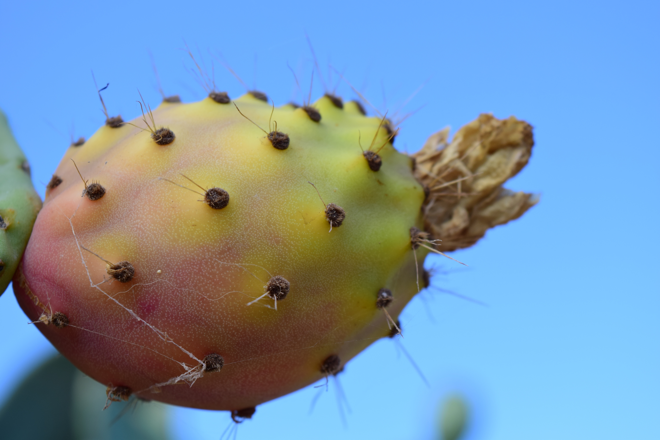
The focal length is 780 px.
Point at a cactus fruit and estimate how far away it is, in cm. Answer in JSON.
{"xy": [243, 245], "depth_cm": 12.7}
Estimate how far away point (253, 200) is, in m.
0.129
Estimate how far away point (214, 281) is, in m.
0.127
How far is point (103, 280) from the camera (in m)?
0.127
